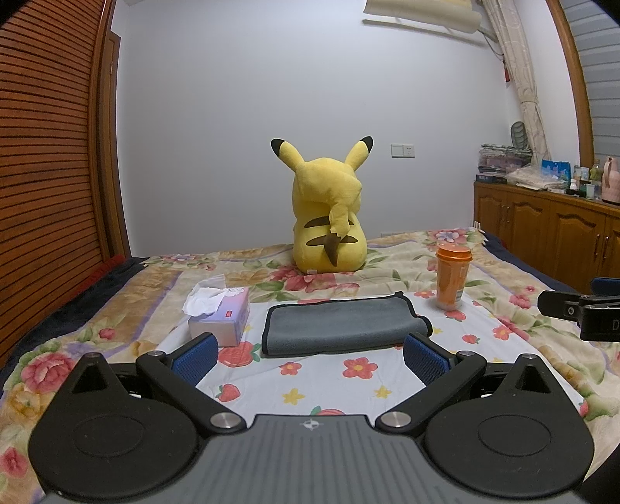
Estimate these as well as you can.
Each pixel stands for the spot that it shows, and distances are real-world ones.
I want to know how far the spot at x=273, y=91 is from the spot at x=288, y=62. 0.24 metres
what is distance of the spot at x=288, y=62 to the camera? 1.52 metres
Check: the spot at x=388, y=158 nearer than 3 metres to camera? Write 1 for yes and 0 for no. 1
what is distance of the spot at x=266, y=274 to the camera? 0.92 metres
